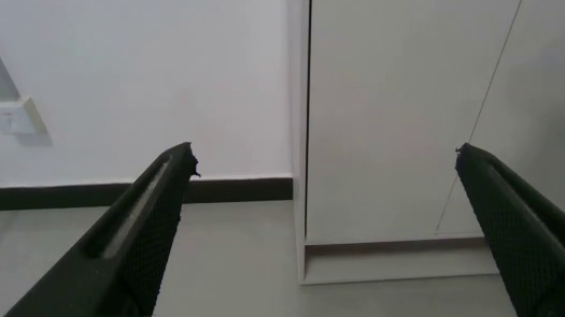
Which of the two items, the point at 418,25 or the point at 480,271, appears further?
the point at 480,271

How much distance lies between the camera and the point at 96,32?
59.8 cm

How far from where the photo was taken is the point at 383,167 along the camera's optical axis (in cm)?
48.2

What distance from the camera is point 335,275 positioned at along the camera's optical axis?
64.8 cm

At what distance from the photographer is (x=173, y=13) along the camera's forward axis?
0.587 metres

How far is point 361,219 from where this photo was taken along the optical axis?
0.543m

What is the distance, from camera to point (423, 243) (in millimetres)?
686

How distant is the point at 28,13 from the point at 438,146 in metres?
0.667

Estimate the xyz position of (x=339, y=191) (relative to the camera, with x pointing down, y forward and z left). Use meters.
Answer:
(0.048, 0.504, -0.082)

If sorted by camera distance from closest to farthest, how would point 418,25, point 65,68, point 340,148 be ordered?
point 418,25 < point 340,148 < point 65,68

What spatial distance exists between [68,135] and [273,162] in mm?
407

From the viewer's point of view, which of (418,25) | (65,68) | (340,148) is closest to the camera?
(418,25)

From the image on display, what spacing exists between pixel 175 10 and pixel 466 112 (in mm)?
473

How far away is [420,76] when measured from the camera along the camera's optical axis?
40.5cm

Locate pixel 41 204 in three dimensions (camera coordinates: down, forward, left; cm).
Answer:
(10.1, 77.0, 52.3)

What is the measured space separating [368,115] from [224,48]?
0.312 meters

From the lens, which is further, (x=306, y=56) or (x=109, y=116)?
(x=109, y=116)

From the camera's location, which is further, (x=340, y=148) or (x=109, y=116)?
(x=109, y=116)

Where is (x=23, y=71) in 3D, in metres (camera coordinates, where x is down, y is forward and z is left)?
(-0.152, 0.628, 0.454)

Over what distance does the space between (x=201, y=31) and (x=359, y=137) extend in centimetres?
33.8

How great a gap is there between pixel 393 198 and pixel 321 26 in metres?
0.282

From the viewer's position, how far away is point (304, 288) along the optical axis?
0.645m

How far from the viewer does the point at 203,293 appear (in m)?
0.639
